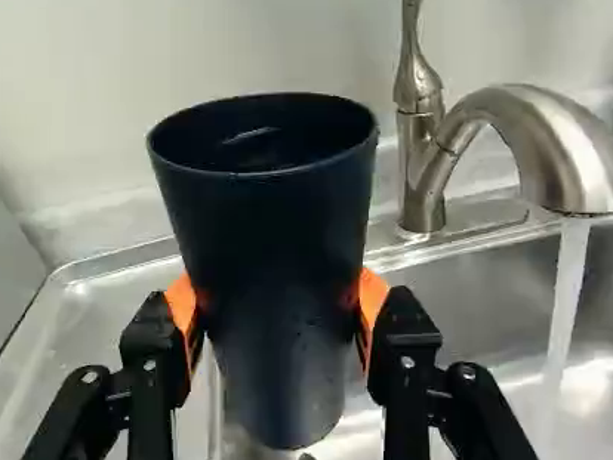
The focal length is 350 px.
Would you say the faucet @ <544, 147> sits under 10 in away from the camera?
Yes.

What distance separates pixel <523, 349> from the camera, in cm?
About 49.3 cm.

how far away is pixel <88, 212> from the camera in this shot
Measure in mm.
About 449 mm.

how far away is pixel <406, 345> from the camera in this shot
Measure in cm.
About 12.8 cm.

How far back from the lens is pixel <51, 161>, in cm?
About 41.6 cm.

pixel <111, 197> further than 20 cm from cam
Yes.

